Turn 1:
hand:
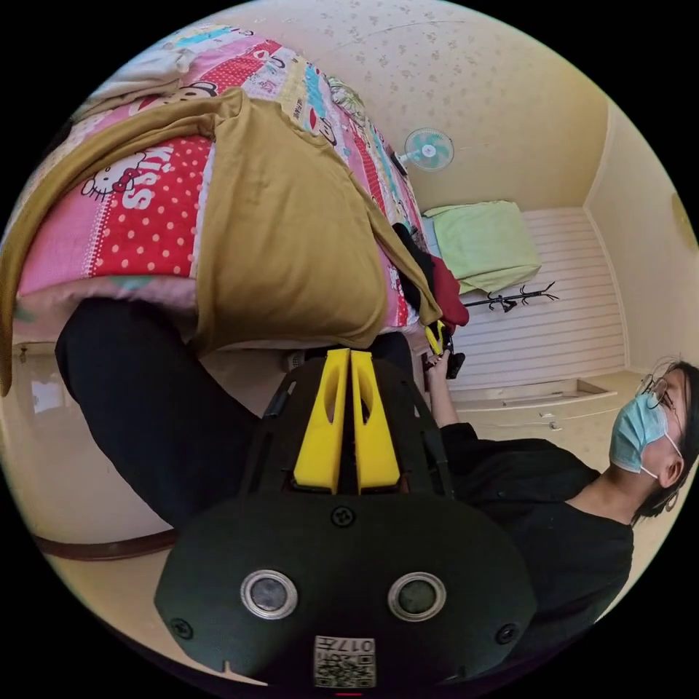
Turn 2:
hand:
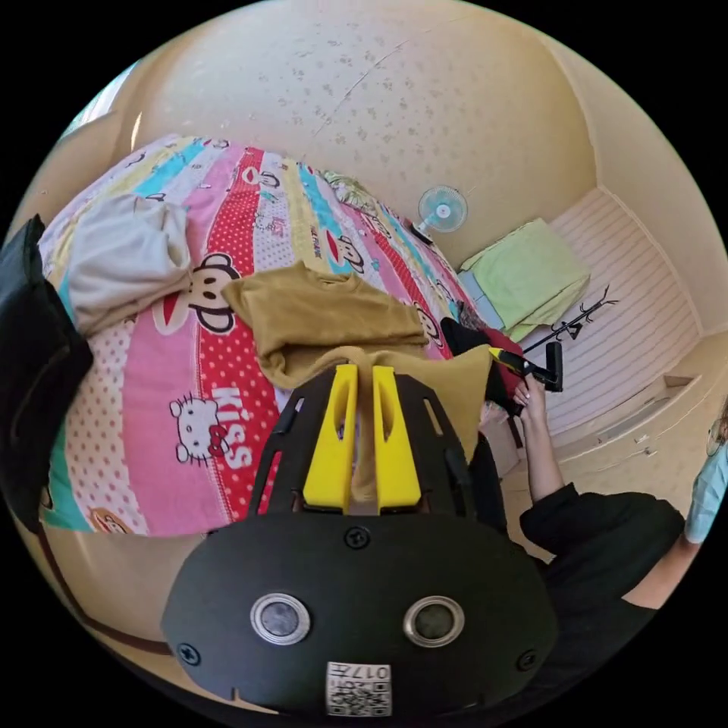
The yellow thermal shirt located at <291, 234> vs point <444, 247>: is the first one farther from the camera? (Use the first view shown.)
No
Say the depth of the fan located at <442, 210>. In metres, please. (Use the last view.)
Approx. 1.26 m
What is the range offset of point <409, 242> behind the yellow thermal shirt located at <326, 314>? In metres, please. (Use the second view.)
Approx. 0.82 m
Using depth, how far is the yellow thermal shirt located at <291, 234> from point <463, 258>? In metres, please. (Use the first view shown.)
Approx. 2.33 m
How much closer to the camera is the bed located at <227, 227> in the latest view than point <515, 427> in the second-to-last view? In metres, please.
0.68 m
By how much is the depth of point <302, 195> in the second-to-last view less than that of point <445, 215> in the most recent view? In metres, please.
0.98 m
